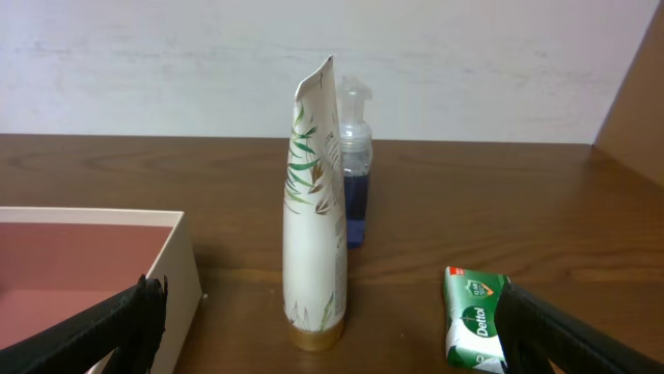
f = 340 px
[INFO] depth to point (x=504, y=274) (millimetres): 341
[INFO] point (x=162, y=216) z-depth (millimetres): 259
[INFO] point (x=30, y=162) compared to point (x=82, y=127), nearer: point (x=30, y=162)
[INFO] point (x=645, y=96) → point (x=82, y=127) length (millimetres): 948
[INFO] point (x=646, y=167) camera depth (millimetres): 544
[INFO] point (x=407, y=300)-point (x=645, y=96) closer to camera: point (x=407, y=300)
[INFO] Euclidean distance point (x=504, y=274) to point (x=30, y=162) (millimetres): 656
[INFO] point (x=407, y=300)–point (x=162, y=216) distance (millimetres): 222
